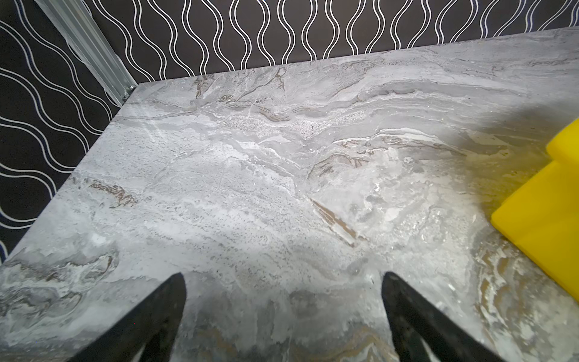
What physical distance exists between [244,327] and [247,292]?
0.063 feet

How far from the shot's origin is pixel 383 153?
8.43 inches

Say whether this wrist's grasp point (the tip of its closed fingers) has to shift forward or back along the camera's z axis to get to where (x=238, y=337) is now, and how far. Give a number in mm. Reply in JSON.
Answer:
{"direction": "forward", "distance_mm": 35}

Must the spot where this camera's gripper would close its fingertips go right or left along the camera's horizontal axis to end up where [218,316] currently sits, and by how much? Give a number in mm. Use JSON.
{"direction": "left", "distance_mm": 46}

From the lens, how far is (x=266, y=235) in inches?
6.70

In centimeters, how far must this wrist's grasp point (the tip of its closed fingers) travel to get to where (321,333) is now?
5.7

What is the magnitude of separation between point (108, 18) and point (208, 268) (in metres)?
0.427

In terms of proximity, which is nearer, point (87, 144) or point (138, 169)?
point (138, 169)

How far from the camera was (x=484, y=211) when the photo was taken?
0.538ft

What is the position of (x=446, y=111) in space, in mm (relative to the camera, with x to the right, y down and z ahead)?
(194, -72, 246)

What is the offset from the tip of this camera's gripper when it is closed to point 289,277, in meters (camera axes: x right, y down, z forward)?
(0.003, 0.019, 0.054)

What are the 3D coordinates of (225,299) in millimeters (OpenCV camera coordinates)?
(-44, 82, 143)

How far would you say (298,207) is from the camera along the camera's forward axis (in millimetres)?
183

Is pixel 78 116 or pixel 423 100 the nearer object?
pixel 423 100

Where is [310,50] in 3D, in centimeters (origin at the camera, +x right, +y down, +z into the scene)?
(4.5, -22.4, 38.8)

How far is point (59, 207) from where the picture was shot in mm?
210

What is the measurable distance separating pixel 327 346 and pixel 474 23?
1.795 feet

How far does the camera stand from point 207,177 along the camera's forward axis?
216 mm

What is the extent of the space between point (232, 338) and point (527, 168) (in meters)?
0.281

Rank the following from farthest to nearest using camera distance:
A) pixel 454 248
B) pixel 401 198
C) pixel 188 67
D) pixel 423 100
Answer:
pixel 188 67 → pixel 423 100 → pixel 401 198 → pixel 454 248

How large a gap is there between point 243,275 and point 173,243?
7.0cm

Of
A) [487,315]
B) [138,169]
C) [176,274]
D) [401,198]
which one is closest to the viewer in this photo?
[176,274]

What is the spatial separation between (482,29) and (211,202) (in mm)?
558

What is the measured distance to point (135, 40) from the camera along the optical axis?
35.8cm

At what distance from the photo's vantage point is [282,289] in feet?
0.472

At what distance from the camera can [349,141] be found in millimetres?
229

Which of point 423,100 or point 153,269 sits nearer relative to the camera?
point 153,269
